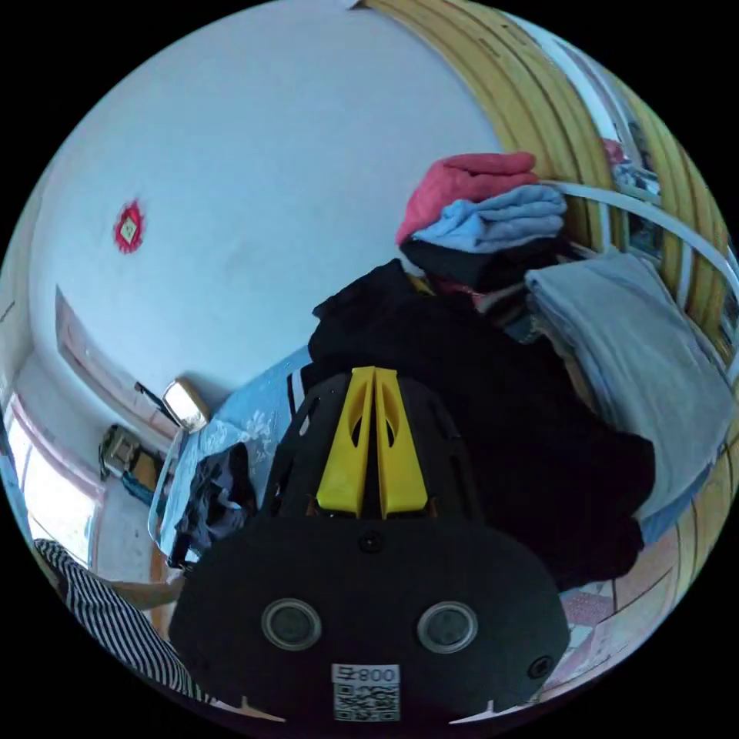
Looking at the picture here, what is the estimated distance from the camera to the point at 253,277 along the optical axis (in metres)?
0.823

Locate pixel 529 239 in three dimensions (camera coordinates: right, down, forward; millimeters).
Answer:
(331, -289, 330)

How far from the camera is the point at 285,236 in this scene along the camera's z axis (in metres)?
0.731

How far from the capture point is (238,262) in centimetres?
76.6

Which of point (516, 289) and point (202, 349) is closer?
point (516, 289)

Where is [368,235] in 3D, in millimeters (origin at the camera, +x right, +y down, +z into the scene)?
(-19, -555, 754)

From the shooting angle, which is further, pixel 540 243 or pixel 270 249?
pixel 270 249

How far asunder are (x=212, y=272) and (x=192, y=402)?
84.0 cm

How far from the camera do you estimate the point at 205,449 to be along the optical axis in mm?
959

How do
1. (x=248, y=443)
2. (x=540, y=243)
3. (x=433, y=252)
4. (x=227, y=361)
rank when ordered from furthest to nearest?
(x=227, y=361) > (x=248, y=443) > (x=433, y=252) > (x=540, y=243)

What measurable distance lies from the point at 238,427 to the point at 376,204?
1.120 metres

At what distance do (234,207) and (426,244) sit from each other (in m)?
0.785

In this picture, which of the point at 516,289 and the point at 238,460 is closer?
the point at 516,289

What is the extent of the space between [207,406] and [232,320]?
72.8 centimetres

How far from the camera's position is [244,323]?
0.952m

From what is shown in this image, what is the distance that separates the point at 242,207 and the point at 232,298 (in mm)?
422

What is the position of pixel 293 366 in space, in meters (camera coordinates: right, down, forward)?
(-0.351, -0.044, 0.916)

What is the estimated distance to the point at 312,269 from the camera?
0.830m

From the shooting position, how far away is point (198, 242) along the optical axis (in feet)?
2.162

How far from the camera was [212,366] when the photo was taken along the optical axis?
1.067 metres

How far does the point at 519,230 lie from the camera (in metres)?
0.319

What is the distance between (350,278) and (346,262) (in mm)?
69

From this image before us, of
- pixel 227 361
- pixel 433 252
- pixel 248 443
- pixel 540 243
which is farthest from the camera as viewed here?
pixel 227 361
